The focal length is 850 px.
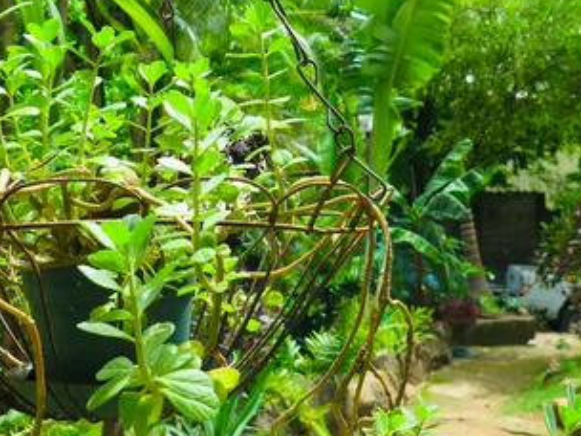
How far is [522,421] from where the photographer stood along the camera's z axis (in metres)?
5.74

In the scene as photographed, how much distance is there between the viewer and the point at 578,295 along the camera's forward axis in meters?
4.79

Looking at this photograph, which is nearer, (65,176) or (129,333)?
(129,333)

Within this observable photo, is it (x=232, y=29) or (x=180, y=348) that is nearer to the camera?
(x=180, y=348)

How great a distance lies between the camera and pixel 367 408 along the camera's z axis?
17.3 feet

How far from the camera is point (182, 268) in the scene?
2.39 feet

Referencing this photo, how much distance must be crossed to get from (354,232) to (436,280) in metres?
8.05

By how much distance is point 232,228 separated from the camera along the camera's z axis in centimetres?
83

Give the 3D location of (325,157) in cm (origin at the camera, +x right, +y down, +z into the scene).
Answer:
(14, -24, 332)

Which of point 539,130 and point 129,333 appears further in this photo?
point 539,130

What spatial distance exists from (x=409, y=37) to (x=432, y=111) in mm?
7406

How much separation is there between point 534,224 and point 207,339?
12771 millimetres

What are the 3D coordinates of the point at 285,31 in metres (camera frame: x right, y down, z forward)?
(0.00, -0.18, 0.81)

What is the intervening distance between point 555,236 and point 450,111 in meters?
4.25

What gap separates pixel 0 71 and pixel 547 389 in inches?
242

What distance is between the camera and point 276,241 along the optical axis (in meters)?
0.83

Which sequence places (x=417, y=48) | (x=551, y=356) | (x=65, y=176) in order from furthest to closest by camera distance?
(x=551, y=356), (x=417, y=48), (x=65, y=176)

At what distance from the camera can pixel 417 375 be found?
7274 mm

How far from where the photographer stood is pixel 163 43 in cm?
107

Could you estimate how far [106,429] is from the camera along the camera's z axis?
311 centimetres

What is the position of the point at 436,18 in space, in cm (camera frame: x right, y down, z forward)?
(66, -90, 384)

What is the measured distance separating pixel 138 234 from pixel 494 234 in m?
13.0

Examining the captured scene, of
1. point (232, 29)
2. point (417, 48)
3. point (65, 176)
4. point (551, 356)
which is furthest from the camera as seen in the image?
point (551, 356)
